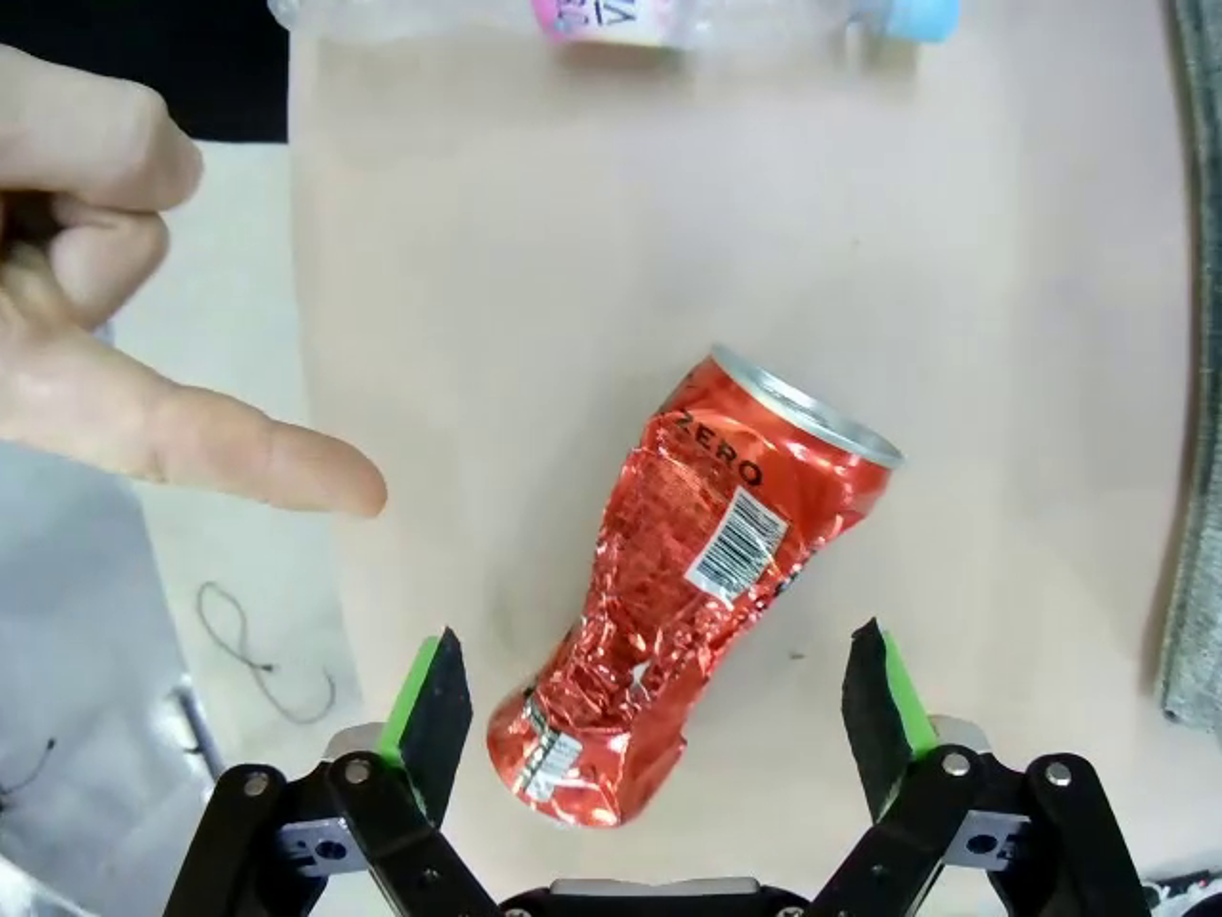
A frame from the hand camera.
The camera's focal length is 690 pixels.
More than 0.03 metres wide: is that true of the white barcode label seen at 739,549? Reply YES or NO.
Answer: NO
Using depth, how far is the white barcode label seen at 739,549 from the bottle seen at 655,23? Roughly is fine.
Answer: ~0.12 metres
